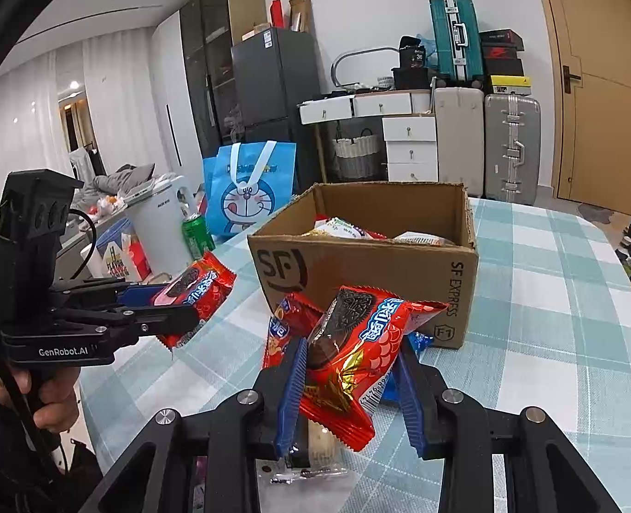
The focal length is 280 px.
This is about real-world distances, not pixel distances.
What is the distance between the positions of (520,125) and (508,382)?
6.002 feet

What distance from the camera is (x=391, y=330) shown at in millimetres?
109

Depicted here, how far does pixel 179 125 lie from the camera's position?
3.182 metres

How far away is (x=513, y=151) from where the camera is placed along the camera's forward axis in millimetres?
1397

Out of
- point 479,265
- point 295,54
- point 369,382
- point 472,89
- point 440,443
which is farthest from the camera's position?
point 295,54

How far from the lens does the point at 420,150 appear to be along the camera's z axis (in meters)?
1.831

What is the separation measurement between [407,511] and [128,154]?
4.280m

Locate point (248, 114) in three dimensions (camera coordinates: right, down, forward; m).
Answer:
(-0.719, -1.451, 2.580)

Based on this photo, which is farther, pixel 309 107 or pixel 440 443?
pixel 309 107

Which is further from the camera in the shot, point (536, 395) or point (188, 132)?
point (188, 132)

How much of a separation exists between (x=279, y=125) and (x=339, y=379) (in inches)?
105.85

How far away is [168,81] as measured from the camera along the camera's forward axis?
2.891 meters

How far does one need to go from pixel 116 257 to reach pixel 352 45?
2659mm

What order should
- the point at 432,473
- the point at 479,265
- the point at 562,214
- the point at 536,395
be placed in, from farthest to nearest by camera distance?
the point at 562,214 > the point at 479,265 > the point at 536,395 > the point at 432,473

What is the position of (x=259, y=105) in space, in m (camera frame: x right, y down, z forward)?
(-0.586, -1.482, 2.457)

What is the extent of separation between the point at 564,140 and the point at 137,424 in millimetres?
3236

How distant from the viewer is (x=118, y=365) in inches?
12.16

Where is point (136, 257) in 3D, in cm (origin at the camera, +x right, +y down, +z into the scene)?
(-53.9, -0.5, 72.2)

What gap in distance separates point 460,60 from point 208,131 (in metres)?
2.790

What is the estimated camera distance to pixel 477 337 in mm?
248

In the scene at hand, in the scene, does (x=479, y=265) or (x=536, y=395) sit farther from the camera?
(x=479, y=265)

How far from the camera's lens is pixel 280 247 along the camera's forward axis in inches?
10.60

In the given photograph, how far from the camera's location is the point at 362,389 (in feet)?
0.319
